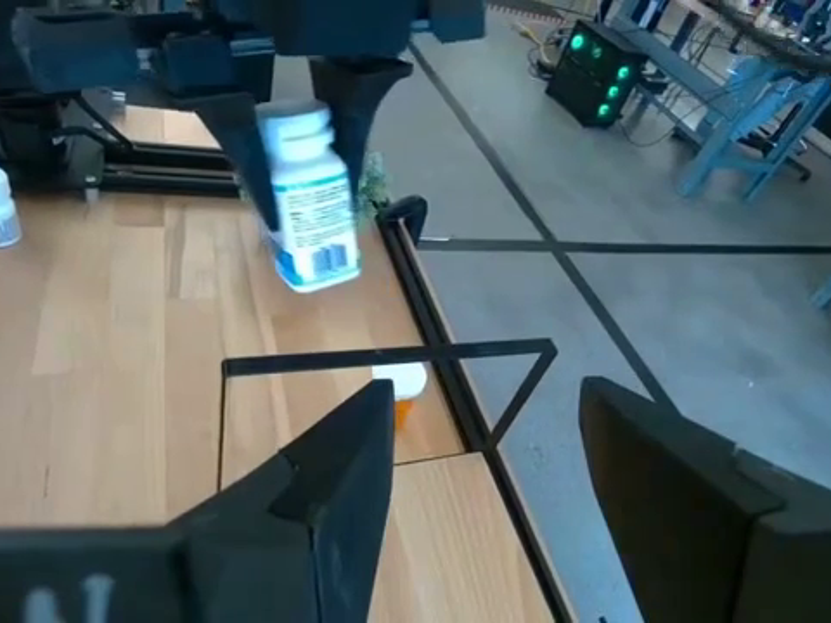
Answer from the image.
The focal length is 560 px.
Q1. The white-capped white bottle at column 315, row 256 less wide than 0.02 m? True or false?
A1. False

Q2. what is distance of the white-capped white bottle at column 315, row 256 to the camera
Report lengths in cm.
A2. 27.3 cm

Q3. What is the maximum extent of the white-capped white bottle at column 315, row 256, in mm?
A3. 86 mm

